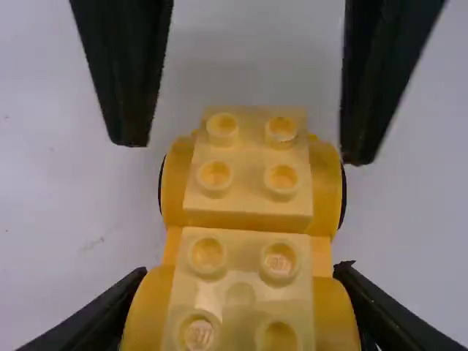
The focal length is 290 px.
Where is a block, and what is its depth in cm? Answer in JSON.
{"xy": [241, 292], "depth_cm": 6.4}
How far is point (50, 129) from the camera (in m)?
0.139
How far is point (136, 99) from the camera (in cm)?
6.9
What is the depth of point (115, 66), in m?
0.062
